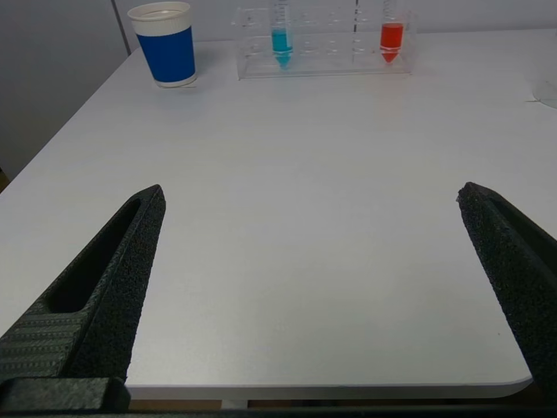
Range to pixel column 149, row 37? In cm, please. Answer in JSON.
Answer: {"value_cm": 44.6}
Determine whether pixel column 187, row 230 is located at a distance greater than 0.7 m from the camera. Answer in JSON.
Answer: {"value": false}
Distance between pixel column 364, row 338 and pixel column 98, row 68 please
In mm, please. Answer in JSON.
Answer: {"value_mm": 771}
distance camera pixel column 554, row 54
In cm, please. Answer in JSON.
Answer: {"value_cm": 39.5}
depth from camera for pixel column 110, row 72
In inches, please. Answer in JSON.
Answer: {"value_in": 30.1}
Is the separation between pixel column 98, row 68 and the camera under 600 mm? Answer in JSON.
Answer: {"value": false}
